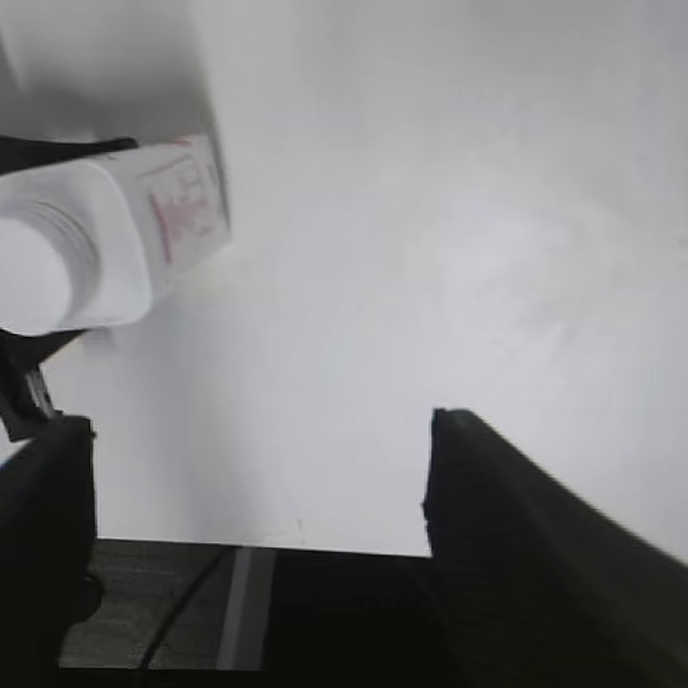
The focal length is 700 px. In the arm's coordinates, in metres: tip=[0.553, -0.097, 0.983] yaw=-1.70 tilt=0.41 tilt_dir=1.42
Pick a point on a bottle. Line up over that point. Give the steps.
Bottle: at (79, 242)
Going straight down, the gripper lands at: (446, 200)
Gap right in the picture ≈ -0.094 m
Gap up in the picture ≈ 0.004 m
Picture right, in the arm's axes = (cos(yaw), sin(yaw)) = (cos(-1.70), sin(-1.70)) = (-0.129, -0.992)
Picture up, in the arm's axes = (-sin(yaw), cos(yaw)) = (0.992, -0.129)
Move = gap right * picture right + gap up * picture up = -0.094 * (-0.129, -0.992) + 0.004 * (0.992, -0.129) = (0.016, 0.093) m
New position = tip + move = (0.553, -0.097) + (0.016, 0.093) = (0.569, -0.004) m
Length of the move = sqrt(0.016^2 + 0.093^2) = 0.094 m
Lined up before moving (within 0.02 m)? 0.094 >= 0.02, so no
